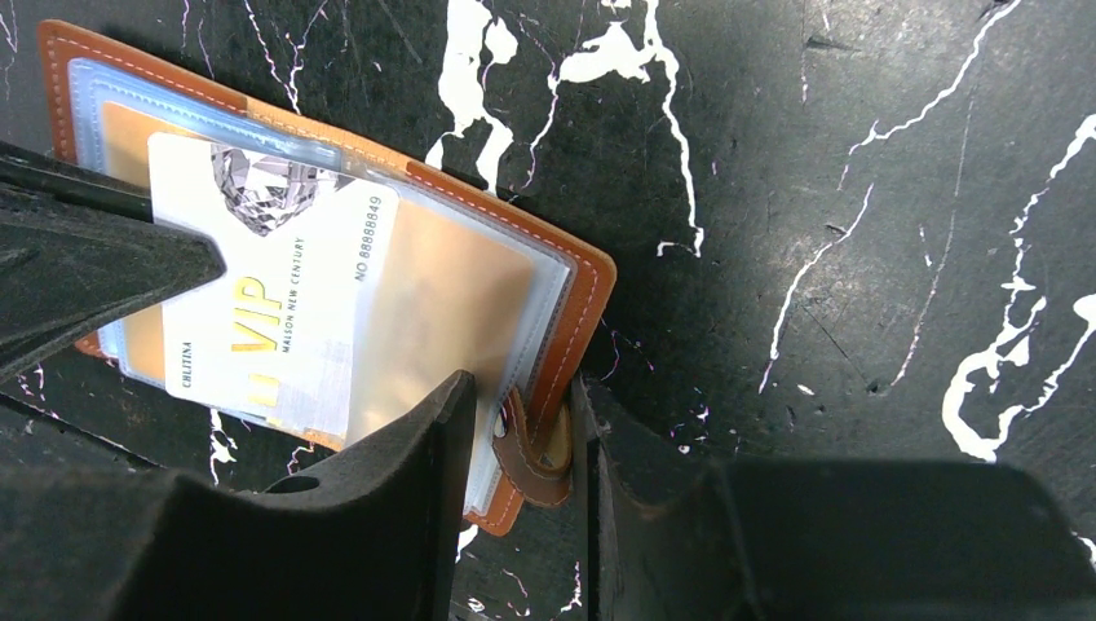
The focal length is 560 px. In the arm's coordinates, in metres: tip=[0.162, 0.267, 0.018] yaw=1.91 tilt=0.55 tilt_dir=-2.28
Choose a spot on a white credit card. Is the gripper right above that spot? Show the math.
White credit card: pixel (295, 219)
Spot straight below the gripper: (519, 382)
Offset right in the image ≈ -0.054 m
Offset up in the image ≈ 0.043 m
Image right, in the arm's axes = (cos(yaw), sin(yaw)) = (cos(1.91), sin(1.91)) = (-0.333, 0.943)
Image up, in the arm's axes = (-sin(yaw), cos(yaw)) = (-0.943, -0.333)
Move = offset right * image right + offset up * image up = -0.054 * (-0.333, 0.943) + 0.043 * (-0.943, -0.333) = (-0.023, -0.065) m
New position = tip + move = (0.162, 0.267) + (-0.023, -0.065) = (0.139, 0.202) m
Length of the move = sqrt((-0.023)^2 + (-0.065)^2) = 0.069 m
Lined up (within 0.02 m)? 0.069 >= 0.02, so no
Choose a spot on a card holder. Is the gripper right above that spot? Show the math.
Card holder: pixel (534, 479)
Spot straight below the gripper: (519, 382)
Offset right in the image ≈ 0.009 m
Offset up in the image ≈ -0.018 m
Image right, in the arm's axes = (cos(yaw), sin(yaw)) = (cos(1.91), sin(1.91)) = (-0.333, 0.943)
Image up, in the arm's axes = (-sin(yaw), cos(yaw)) = (-0.943, -0.333)
Move = offset right * image right + offset up * image up = 0.009 * (-0.333, 0.943) + (-0.018) * (-0.943, -0.333) = (0.014, 0.014) m
New position = tip + move = (0.162, 0.267) + (0.014, 0.014) = (0.176, 0.281) m
Length of the move = sqrt(0.014^2 + 0.014^2) = 0.01980 m
Lined up (within 0.02 m)? 0.01980 < 0.02, so yes
